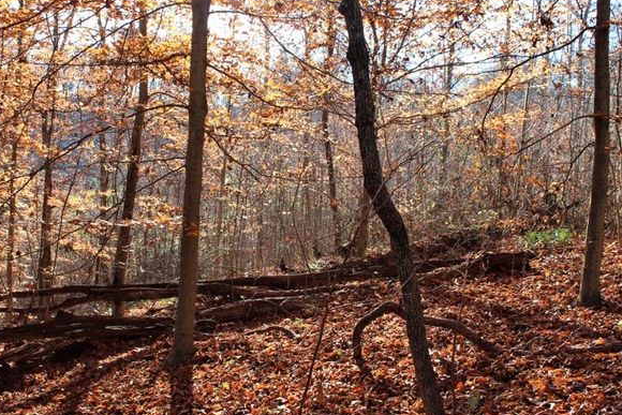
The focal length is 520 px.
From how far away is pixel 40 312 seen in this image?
31.0 ft

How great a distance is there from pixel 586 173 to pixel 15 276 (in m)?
19.3

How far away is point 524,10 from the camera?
8.61 metres

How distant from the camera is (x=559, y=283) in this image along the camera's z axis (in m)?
7.49

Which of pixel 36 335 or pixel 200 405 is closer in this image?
pixel 200 405

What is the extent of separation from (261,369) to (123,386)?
6.12 feet

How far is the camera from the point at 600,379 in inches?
182

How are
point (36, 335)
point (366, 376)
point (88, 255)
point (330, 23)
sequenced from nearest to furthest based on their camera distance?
point (366, 376)
point (36, 335)
point (330, 23)
point (88, 255)

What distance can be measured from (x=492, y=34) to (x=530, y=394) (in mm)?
7404

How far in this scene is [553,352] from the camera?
5218mm

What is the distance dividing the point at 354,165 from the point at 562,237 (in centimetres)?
652

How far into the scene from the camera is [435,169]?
2356cm

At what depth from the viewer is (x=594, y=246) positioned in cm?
625

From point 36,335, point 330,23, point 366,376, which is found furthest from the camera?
point 330,23

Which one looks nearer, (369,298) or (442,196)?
(369,298)

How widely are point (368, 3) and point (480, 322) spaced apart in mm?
4246

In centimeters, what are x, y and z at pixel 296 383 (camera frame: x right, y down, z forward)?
(-17, 194, 574)

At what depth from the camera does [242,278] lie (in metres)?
10.0

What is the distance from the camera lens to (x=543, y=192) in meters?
9.96

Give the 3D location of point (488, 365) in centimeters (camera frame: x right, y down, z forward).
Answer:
(174, 156, 530)

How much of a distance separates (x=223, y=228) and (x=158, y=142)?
545cm

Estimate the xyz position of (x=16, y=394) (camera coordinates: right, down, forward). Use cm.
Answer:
(-422, 268, 712)

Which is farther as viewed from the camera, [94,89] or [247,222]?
[247,222]
